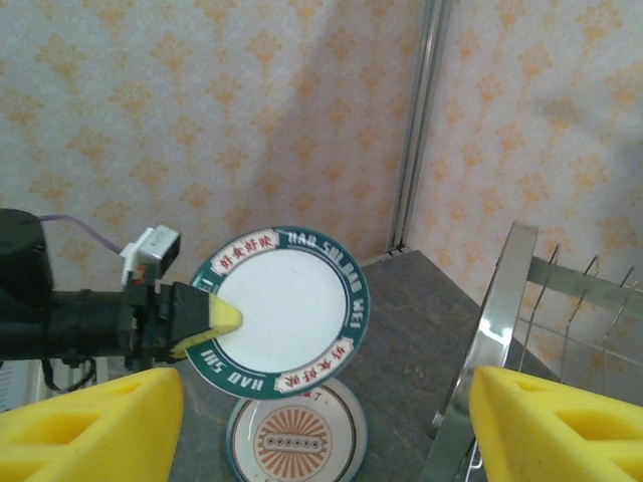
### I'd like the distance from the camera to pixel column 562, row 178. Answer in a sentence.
Looking through the camera, pixel column 562, row 178 is about 60cm away.

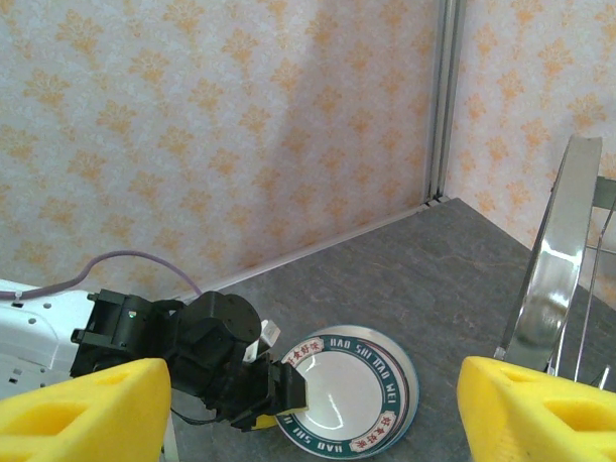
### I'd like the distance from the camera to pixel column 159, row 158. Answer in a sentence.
Looking through the camera, pixel column 159, row 158 is about 67cm away.

